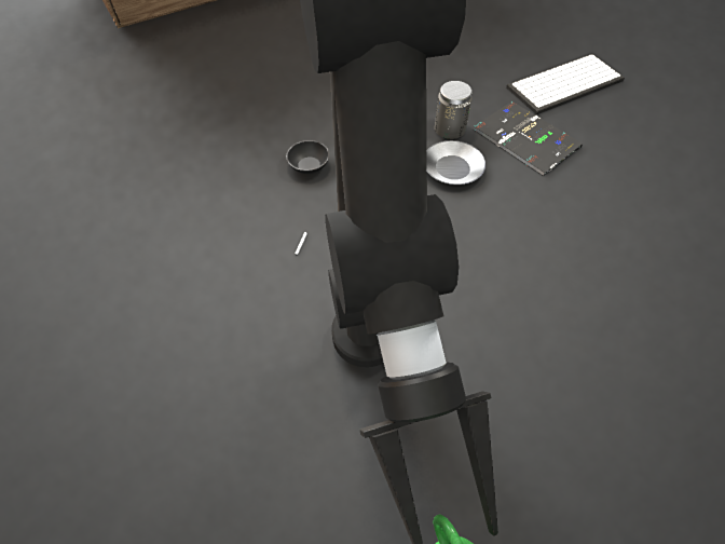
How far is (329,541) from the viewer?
0.746 meters

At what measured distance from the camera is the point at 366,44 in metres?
0.352

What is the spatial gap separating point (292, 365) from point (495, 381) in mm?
366

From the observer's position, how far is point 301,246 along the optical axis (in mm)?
1054

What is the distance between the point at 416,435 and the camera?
83.2 centimetres

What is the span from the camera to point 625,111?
1295mm

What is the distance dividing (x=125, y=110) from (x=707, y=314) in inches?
56.51

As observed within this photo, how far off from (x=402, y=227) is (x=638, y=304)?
0.747 meters

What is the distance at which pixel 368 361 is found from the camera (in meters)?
0.876

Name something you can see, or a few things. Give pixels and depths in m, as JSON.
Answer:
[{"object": "book", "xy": [528, 137], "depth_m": 1.225}, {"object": "bowl", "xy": [308, 157], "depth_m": 1.206}, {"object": "keyboard", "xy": [564, 83], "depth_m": 1.337}, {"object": "plate", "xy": [454, 162], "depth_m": 1.190}]

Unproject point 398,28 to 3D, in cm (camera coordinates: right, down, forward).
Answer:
(2.5, -16.9, 34.5)

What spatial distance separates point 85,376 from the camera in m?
0.900

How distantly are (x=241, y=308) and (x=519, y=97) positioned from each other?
91.5cm

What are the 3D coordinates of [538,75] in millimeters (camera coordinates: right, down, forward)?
(484, -540, 1359)

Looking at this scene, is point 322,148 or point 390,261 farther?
point 322,148

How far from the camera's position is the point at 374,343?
887 mm

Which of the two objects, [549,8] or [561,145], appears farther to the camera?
[549,8]

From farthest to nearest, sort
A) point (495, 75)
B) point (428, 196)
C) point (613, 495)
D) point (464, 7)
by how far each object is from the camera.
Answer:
point (495, 75) > point (613, 495) > point (428, 196) > point (464, 7)
